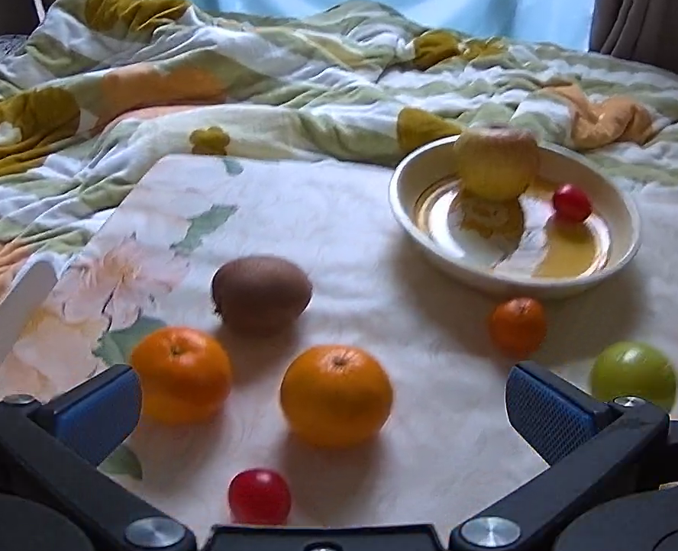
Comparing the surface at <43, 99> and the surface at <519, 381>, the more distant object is the surface at <43, 99>.
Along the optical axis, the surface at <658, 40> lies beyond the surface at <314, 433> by 101.3 cm.
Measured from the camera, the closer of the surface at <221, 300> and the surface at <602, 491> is the surface at <602, 491>.
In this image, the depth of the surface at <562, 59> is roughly 121.3 cm.
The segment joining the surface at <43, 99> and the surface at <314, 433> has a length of 94.2 cm.
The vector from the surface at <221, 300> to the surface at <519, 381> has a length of 23.9 cm.
